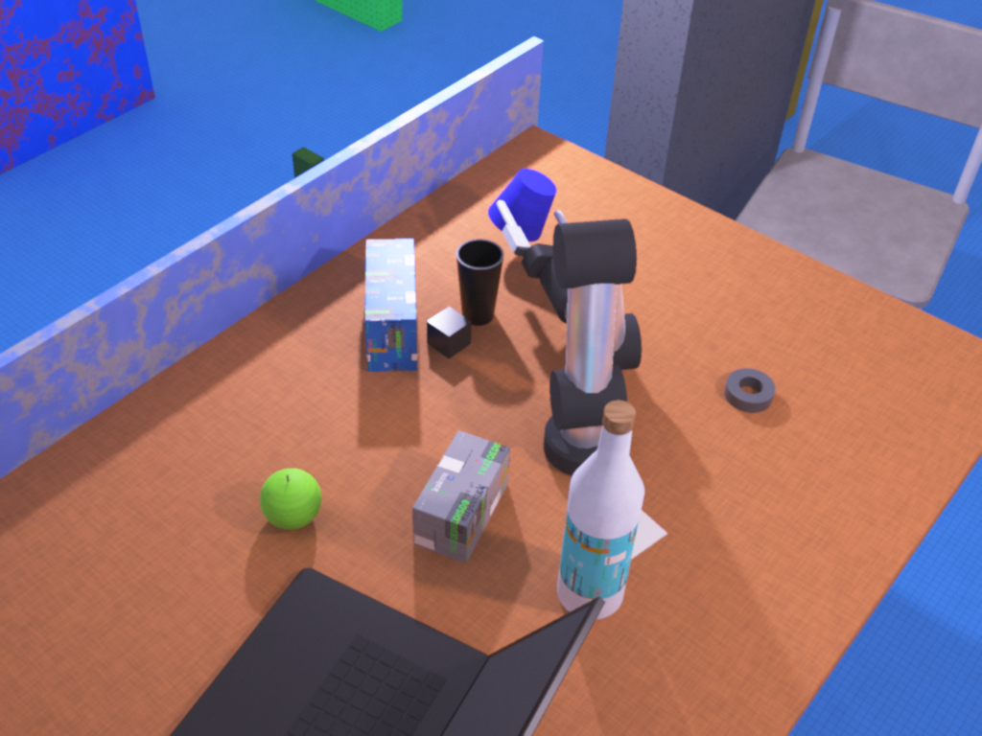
d(the box near (460, 496), the spot at (754, 467)) (metres):
0.39
distance between the spot at (404, 701) and the cup near (479, 279) (metres):
0.59
closest to lens, the box near (460, 496) or the cube near (449, 333):
box
measured depth of the spot at (642, 109) (metres):
2.37
